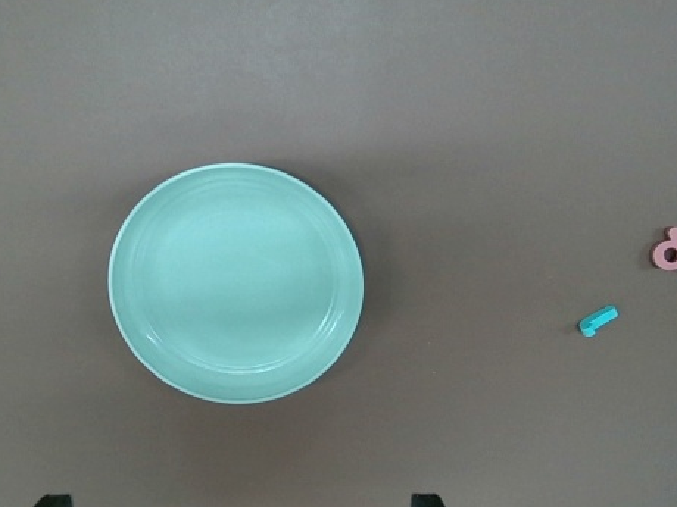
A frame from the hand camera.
### Would a ruler show the green plate as wider than 32 centimetres? Write 1 for yes and 0 for no.
0

### Checking: how far is the green plate from my camera right now, in cm? No need to be exact. Digits only.
46

